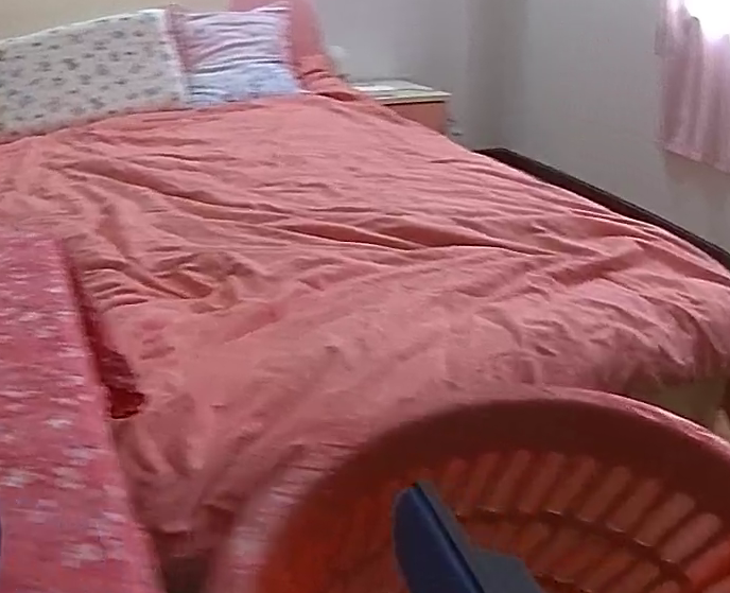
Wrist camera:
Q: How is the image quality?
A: The image is somewhat soft and blurry, with a bright, overexposed spot at the top right.
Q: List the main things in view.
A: Bed, quilt, pillows, basket, nightstand, curtain, patterned pink fabric
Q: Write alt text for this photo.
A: A bedroom with a pink-covered bed and a slatted plastic basket in the foreground.
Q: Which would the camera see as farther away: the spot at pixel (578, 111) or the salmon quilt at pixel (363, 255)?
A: the spot at pixel (578, 111)
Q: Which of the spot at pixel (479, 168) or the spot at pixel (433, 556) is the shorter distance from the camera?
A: the spot at pixel (433, 556)
